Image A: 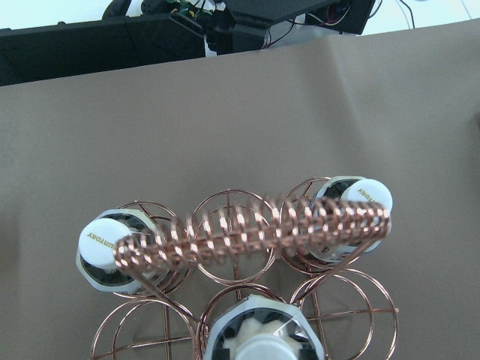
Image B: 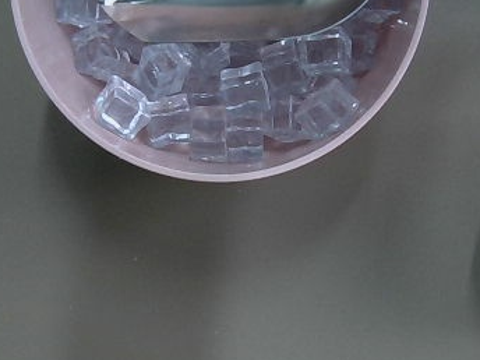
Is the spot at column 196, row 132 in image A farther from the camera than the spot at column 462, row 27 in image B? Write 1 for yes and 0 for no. 1
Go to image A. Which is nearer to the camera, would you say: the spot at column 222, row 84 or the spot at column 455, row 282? The spot at column 455, row 282.
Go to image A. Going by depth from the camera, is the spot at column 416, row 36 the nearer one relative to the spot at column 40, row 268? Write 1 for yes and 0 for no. 0
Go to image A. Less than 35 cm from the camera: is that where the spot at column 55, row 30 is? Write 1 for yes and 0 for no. 0
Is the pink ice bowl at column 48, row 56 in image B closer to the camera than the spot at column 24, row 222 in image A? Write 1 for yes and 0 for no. 1
